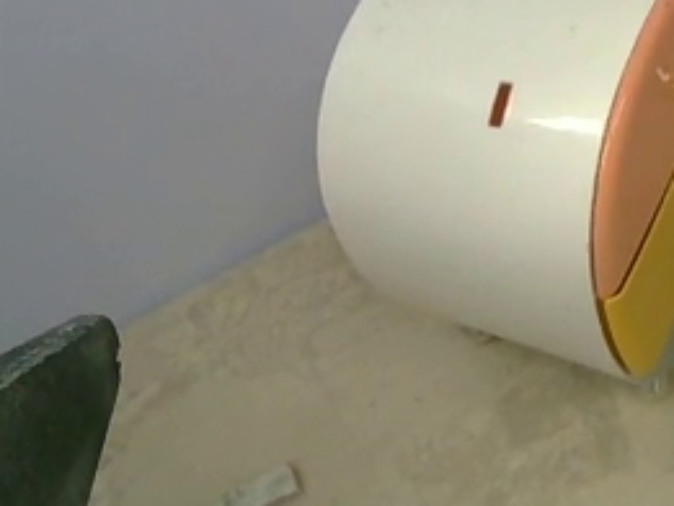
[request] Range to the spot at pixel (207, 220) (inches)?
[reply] ~30.8 inches
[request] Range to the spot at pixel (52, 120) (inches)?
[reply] ~26.7 inches
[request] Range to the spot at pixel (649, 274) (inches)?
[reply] ~19.2 inches
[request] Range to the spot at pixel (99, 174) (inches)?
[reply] ~28.4 inches
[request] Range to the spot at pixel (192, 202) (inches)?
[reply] ~30.2 inches
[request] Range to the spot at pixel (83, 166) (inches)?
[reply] ~28.1 inches
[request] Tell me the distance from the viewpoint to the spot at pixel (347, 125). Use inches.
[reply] ~20.7 inches
